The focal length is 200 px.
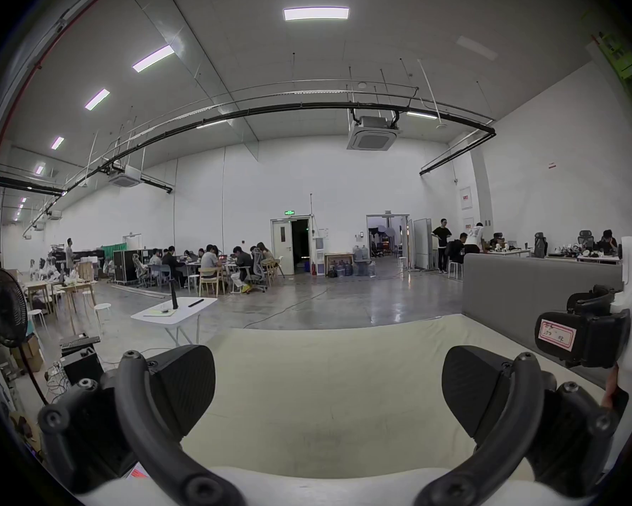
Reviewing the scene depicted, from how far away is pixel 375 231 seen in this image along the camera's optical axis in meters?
8.10

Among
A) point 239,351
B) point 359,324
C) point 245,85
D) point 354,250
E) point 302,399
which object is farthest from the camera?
point 354,250

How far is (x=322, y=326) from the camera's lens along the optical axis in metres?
2.79

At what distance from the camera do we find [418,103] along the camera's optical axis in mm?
4365

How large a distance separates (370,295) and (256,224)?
16.535 ft

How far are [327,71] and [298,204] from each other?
460.7 cm

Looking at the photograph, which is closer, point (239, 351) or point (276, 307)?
point (239, 351)

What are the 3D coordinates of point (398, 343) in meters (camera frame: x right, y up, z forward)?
(0.514, -0.580, 1.133)

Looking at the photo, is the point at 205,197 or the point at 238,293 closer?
the point at 238,293

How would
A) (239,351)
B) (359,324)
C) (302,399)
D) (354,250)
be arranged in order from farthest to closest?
(354,250)
(359,324)
(239,351)
(302,399)

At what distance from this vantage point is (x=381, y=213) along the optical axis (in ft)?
23.84

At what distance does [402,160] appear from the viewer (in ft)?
23.28

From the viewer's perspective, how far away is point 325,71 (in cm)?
356.4

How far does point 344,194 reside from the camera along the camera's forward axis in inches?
285.34

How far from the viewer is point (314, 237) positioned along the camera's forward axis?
7.19 metres

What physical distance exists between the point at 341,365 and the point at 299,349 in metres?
0.32

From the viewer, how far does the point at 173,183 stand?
7276 millimetres

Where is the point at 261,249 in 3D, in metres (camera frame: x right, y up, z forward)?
(-1.617, 0.095, 5.824)

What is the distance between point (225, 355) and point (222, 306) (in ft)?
10.04

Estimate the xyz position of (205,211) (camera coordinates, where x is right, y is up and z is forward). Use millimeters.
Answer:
(-4508, 1657, 7324)

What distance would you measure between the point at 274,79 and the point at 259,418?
19.450ft

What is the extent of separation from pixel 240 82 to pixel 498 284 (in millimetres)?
6120
